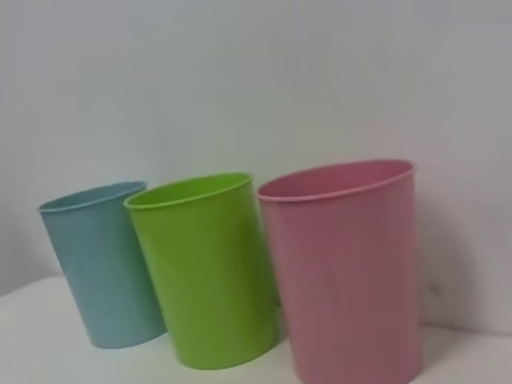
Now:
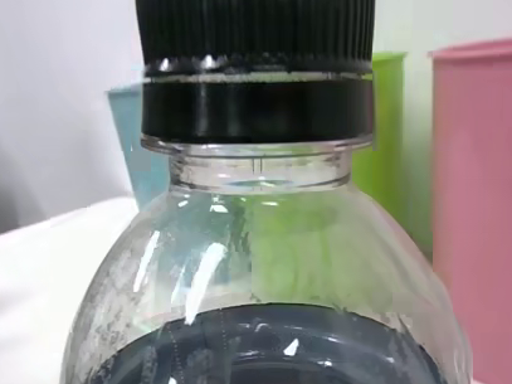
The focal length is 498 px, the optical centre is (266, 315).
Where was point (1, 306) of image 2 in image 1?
out of view
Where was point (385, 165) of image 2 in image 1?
[249, 248]
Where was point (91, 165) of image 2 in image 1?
[24, 245]
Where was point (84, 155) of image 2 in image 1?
[17, 237]
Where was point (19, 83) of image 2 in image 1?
out of view
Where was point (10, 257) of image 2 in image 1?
out of view
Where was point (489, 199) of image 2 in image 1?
[301, 275]
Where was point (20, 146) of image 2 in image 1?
out of view
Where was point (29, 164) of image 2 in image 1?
out of view
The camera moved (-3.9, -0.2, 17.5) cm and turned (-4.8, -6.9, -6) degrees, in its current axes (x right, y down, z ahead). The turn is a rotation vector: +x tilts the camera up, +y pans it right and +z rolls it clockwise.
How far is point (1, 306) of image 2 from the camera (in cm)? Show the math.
Match in image 1: out of view, so can't triangulate
Estimated depth ≈ 64.4 cm
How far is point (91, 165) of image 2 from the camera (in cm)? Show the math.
Match in image 1: (24, 245)
Lens distortion: small
Corrected for the turn = (24, 245) rotated by (4.8, 6.9, 6) degrees = (101, 185)
Disparity in y = 185 - 165 = 20 px
Pixels from centre = 185 - 315 = -130 px
Depth = (focal length × move down - pixels from centre × move ahead) / disparity = (498 × (-0.2) - (-130) × 17.5) / 20 = (-99.6 - (-2275)) / 20 = 2175.4 / 20 = 108.8 cm
